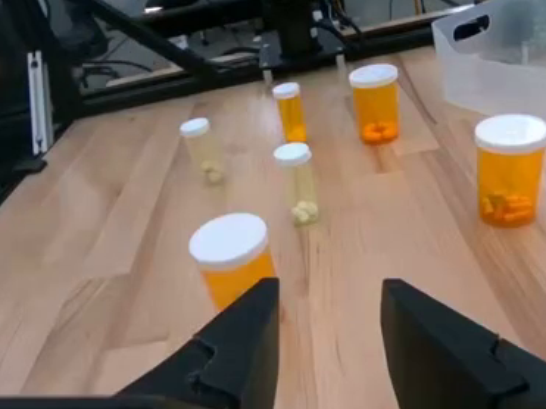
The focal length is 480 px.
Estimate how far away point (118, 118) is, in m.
0.69
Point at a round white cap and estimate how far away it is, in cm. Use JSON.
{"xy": [371, 77], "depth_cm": 43.9}
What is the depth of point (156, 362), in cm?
29.0
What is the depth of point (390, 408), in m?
0.24
